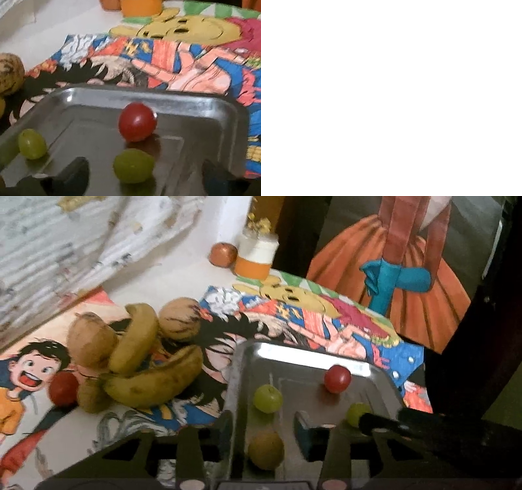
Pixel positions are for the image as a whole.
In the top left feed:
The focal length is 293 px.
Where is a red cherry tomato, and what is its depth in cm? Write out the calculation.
Location: (137, 121)
Endpoints: (120, 134), (152, 109)
Apparent size = sqrt((152 - 120)**2 + (134 - 109)**2) = 41 px
Actual size ~ 3.2 cm
Depth = focal length * actual size / apparent size = 293 * 3.2 / 41 = 22.9 cm
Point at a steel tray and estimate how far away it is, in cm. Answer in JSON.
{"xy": [220, 105], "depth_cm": 25.0}
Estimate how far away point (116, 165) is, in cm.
19.7
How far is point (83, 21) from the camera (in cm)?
54.7
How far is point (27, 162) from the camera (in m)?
0.226
